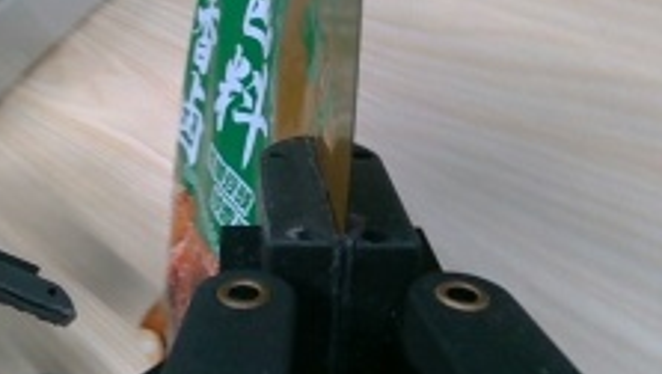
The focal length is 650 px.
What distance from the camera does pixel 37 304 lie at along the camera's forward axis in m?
0.21

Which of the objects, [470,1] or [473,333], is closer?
[473,333]

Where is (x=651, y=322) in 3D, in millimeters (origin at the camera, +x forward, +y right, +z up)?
(238, 108, -45)

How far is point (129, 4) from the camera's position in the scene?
0.39 m

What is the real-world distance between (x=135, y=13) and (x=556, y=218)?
0.27m

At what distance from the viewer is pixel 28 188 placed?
1.056 ft

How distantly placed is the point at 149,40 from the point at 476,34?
18.2cm

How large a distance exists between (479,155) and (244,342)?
0.769 feet

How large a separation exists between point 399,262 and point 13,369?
0.819 ft

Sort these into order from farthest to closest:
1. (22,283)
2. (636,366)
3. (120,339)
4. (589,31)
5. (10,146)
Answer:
(10,146)
(589,31)
(120,339)
(636,366)
(22,283)

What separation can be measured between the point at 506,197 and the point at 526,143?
0.092ft

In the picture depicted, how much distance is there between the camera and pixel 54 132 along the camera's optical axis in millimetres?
340

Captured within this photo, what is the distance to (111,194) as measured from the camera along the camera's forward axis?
0.31m

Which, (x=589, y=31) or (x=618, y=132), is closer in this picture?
(x=618, y=132)

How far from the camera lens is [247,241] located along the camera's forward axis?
9.0cm

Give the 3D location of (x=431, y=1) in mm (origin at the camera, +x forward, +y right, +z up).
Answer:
(339, 52, 97)

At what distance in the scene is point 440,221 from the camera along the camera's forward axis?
0.27 m

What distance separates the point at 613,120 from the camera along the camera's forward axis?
28.3cm

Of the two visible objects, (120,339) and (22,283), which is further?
(120,339)

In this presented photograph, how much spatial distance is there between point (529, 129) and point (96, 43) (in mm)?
249

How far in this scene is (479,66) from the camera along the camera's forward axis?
311 millimetres

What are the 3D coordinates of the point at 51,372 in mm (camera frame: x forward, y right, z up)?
(266, -118, -79)

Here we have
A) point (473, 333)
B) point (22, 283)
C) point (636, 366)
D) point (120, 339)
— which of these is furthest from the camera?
point (120, 339)
